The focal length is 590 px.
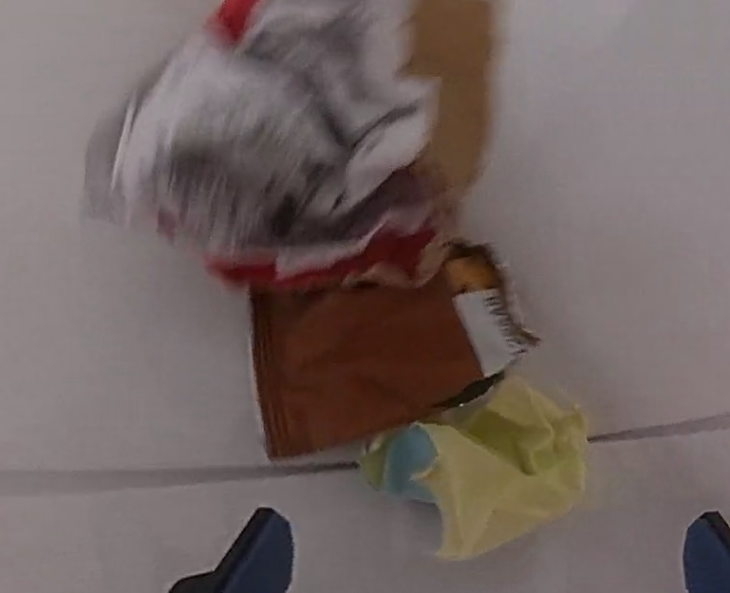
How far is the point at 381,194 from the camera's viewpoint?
0.324ft

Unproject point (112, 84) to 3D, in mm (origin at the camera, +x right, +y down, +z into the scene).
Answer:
(-81, -67, 164)

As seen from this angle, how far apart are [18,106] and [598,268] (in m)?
0.191

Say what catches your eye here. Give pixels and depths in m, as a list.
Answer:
- crumpled yellow paper [506,459]: 0.126 m
- brown wrapper [354,364]: 0.129 m

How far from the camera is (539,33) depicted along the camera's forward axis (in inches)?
7.31

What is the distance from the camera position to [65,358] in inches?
5.54

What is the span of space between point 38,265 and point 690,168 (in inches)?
8.19

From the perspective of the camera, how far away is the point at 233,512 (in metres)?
0.134

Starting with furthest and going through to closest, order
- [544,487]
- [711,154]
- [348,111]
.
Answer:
1. [711,154]
2. [544,487]
3. [348,111]

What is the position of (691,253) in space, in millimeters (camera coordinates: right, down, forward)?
(104, -16, 168)

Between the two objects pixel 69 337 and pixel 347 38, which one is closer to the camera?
pixel 347 38

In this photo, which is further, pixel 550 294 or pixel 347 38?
pixel 550 294

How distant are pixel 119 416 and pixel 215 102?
85 millimetres

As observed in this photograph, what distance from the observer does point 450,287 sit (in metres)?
0.128

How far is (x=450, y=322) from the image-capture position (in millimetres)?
126

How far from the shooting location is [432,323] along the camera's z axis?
12.7 centimetres

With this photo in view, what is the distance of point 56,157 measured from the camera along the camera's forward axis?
0.511 feet

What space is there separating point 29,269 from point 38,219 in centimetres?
1.5
